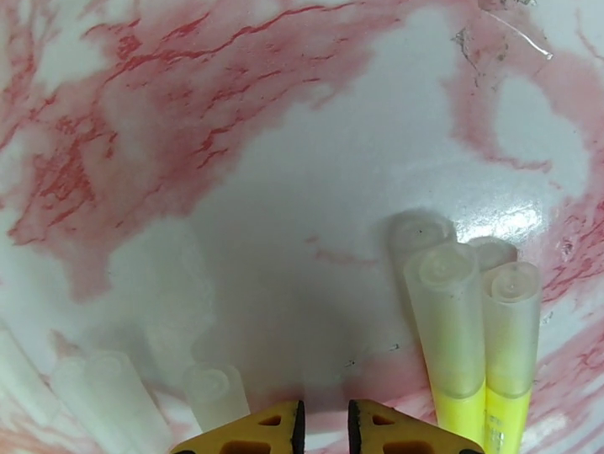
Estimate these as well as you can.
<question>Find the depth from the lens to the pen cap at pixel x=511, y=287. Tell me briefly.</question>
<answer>Roughly 2.8 inches.</answer>
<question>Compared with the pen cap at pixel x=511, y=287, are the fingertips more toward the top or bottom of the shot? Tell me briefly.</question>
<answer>The fingertips are closer to the bottom edge than the pen cap at pixel x=511, y=287.</answer>
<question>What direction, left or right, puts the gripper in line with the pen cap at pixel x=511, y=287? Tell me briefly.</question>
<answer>Right for the pen cap at pixel x=511, y=287.</answer>
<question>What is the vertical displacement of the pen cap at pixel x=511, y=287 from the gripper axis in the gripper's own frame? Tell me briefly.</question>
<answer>Go 1.6 inches up.</answer>
